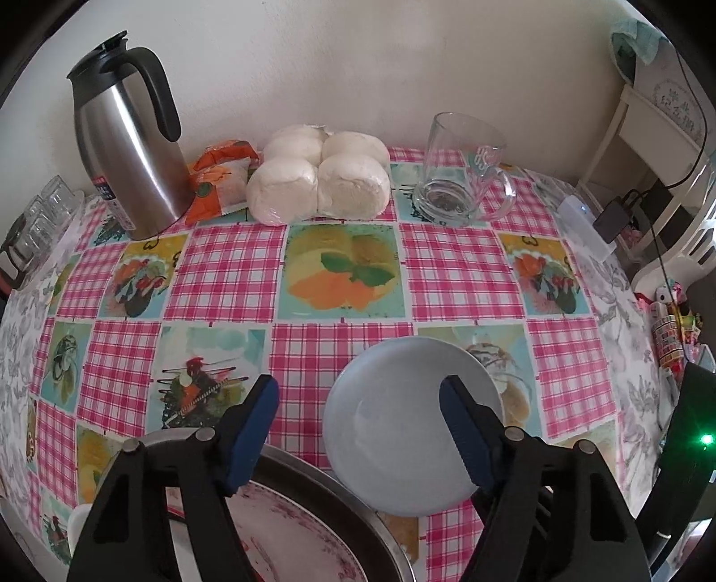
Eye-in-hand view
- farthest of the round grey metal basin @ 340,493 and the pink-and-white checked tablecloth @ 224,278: The pink-and-white checked tablecloth.
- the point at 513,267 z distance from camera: 270 millimetres.
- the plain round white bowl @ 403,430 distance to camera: 170 millimetres.
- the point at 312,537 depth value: 125 millimetres.
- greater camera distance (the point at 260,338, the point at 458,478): The point at 260,338.
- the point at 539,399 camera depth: 202 millimetres.
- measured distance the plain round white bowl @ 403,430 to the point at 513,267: 217 millimetres.
